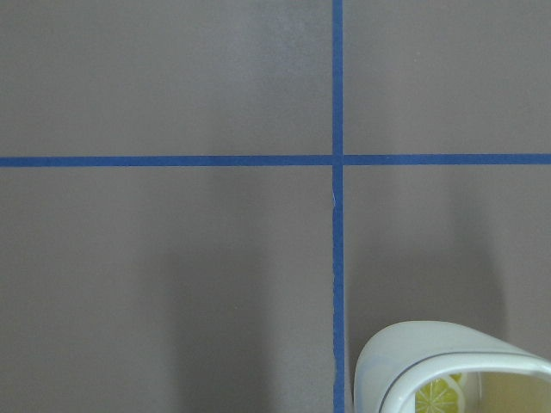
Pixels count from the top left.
estimated depth of the point at (274, 358) = 0.37 m
estimated depth of the point at (159, 216) = 0.38 m
estimated depth of the point at (10, 142) = 0.40 m
estimated depth of the point at (46, 398) = 0.38 m
